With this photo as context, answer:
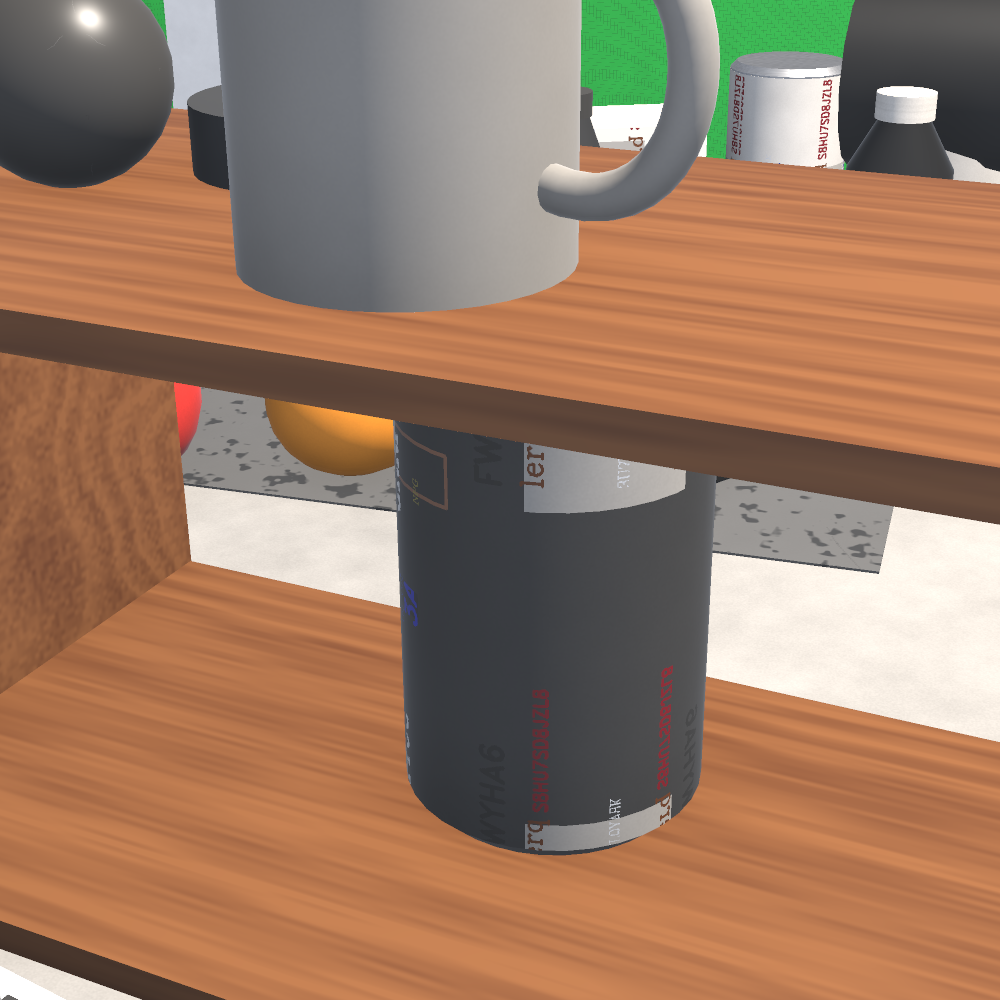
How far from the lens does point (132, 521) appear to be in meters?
0.563

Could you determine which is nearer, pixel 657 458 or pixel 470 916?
pixel 657 458

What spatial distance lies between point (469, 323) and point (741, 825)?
0.633 feet

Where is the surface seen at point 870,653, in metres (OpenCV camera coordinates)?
(0.127, 0.053, 0.553)

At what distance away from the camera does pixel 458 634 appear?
41.0 cm

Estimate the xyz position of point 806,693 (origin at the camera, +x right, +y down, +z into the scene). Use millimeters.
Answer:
(101, 64, 529)

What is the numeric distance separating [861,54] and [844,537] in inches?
13.51

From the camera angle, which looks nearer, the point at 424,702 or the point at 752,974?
the point at 752,974

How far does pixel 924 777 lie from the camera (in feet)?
1.536

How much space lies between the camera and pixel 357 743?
487 mm

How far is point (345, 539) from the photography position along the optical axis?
0.638 metres

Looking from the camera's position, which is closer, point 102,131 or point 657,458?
point 657,458

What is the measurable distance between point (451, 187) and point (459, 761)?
6.69 inches

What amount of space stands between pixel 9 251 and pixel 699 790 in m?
0.239

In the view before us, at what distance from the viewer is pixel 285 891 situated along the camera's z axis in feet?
1.388

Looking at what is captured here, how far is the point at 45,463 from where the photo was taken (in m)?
0.515

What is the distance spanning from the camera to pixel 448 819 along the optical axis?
1.438 ft
